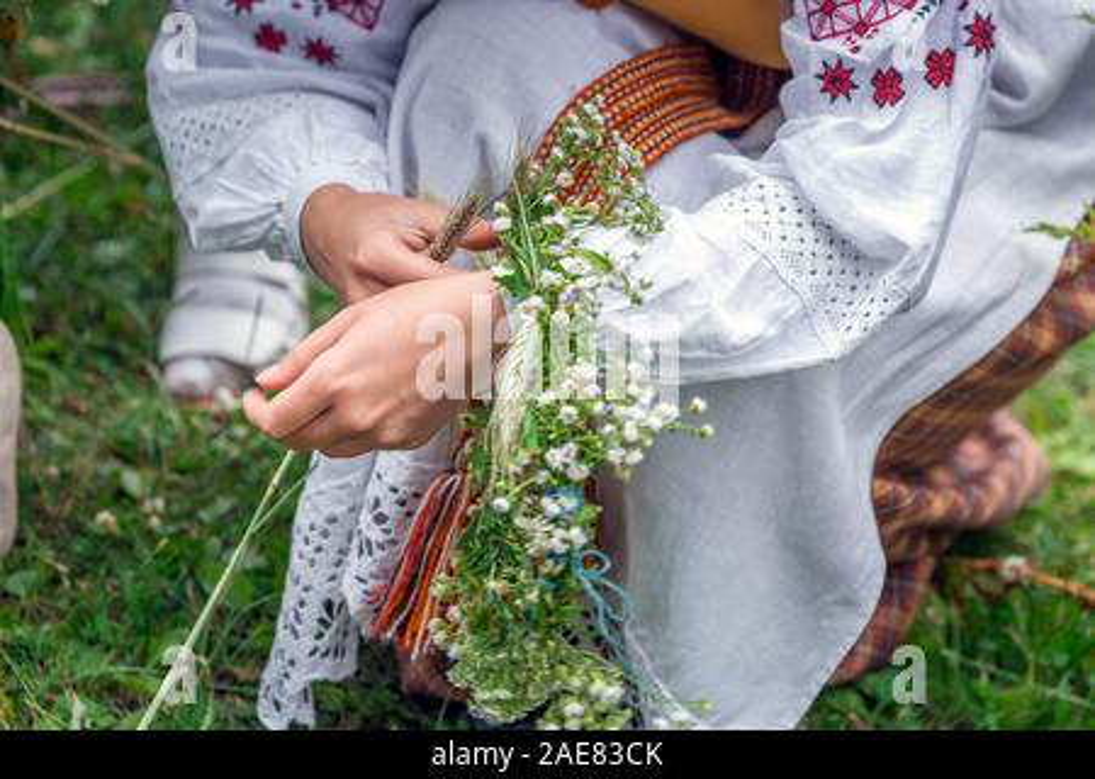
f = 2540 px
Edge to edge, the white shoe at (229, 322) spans 0.10 m.
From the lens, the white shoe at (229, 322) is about 1.91 m away.
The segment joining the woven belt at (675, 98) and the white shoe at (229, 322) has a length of 0.54 m.
